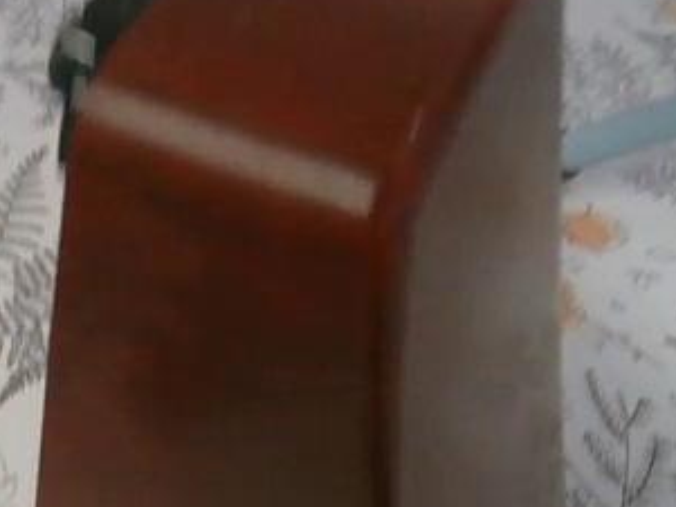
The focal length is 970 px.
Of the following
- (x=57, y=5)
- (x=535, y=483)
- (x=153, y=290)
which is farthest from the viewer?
(x=57, y=5)

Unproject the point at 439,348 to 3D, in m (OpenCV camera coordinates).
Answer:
(0.008, 0.008, 0.080)

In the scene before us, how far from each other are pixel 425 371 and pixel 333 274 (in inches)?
0.56

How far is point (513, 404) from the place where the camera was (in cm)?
10.6

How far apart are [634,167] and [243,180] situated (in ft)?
1.031

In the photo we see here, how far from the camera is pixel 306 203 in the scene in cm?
6.6

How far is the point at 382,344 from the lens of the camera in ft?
0.231

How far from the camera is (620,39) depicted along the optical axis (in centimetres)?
41.3

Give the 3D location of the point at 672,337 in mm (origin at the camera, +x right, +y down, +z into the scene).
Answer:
(97, 26, 313)

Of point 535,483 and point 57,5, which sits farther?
point 57,5

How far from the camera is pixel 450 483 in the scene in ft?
0.302

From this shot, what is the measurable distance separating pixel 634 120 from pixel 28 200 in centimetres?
19.6

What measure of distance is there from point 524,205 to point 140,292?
0.121ft

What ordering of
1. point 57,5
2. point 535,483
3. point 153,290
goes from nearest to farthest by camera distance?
point 153,290 → point 535,483 → point 57,5

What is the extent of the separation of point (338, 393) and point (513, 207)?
2.6cm

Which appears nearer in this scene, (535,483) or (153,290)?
(153,290)

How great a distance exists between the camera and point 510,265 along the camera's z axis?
0.094 m

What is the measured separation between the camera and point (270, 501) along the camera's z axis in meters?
0.083

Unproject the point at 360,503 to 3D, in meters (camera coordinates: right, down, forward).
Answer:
(0.002, 0.021, 0.079)

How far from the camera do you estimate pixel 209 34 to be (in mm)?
72

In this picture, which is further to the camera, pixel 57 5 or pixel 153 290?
pixel 57 5

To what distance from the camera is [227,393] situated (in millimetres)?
78

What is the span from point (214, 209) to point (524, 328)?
4.6cm
